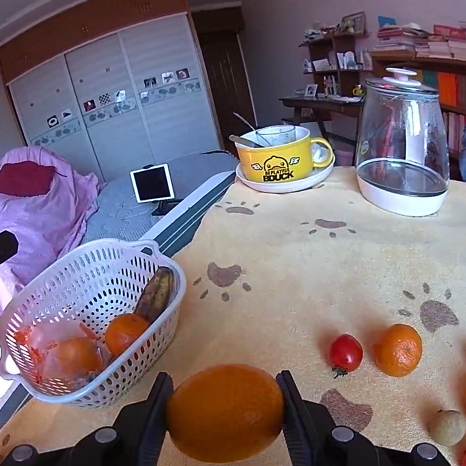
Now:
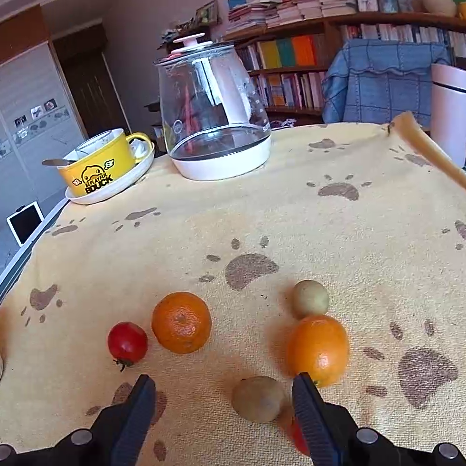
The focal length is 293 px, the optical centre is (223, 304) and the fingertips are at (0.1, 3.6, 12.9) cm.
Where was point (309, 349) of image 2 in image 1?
out of view
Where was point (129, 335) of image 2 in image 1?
[353, 348]
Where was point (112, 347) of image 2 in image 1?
[334, 354]
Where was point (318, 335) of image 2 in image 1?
out of view
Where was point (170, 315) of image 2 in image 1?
[401, 343]
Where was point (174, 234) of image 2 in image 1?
[372, 259]
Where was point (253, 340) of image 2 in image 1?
[441, 379]
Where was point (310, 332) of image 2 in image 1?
out of view
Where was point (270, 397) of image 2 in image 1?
[461, 429]
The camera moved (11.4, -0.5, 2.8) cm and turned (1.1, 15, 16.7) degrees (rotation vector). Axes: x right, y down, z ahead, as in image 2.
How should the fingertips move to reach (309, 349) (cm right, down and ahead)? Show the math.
In image 1: out of view, so can't triangulate
Depth ≈ 14.8 cm
Right of the camera ≈ 4.5 cm
Down from the camera ≈ 2.4 cm
Offset = (right, down, depth) - fingertips = (4.5, 2.4, 14.8) - (0.1, 3.6, 12.9) = (4.4, -1.2, 1.9) cm
Between the fingers? no
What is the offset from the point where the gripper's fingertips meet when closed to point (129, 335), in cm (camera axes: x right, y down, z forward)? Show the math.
In image 1: (353, 348)
Lens distortion: too large to triangulate
Depth ≈ 19.4 cm
Right of the camera ≈ -6.5 cm
Down from the camera ≈ 2.2 cm
Offset = (right, down, depth) - fingertips = (-6.5, 2.2, 19.4) - (0.1, 3.6, 12.9) = (-6.6, -1.4, 6.5) cm
Between the fingers? no
